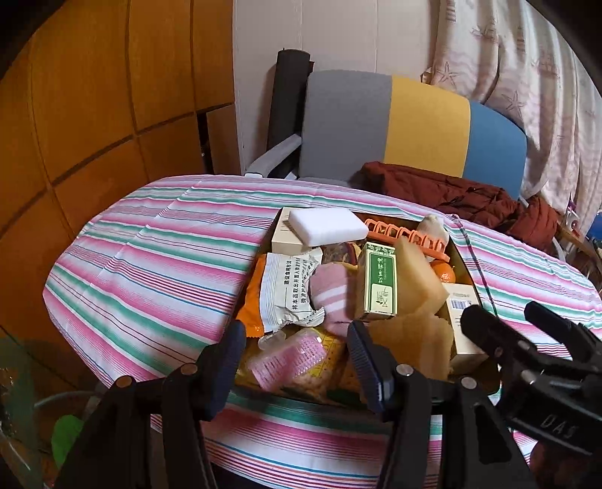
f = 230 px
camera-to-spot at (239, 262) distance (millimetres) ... 339
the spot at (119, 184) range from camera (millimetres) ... 585
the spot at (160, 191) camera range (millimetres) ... 542
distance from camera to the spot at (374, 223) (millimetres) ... 310
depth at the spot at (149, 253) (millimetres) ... 354
